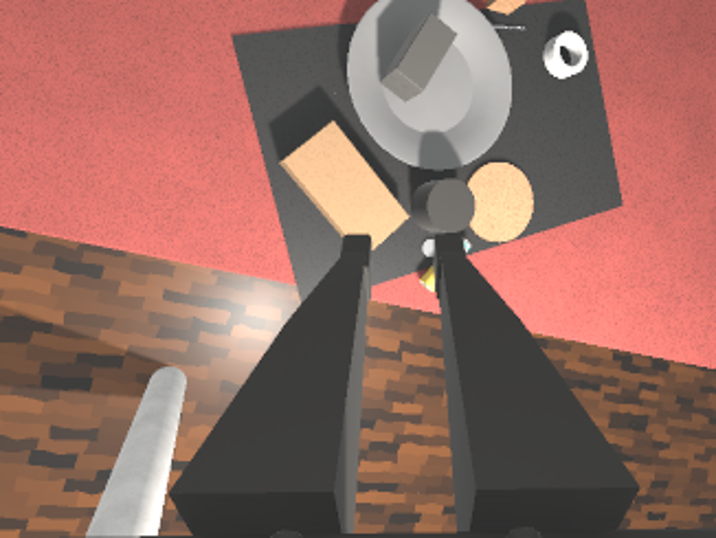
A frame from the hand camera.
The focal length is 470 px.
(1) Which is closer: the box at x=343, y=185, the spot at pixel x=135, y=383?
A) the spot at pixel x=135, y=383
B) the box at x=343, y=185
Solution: B
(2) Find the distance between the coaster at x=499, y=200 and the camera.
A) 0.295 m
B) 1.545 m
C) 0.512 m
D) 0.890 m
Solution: C
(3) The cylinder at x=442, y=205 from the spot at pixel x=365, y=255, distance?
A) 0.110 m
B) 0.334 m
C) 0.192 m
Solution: B
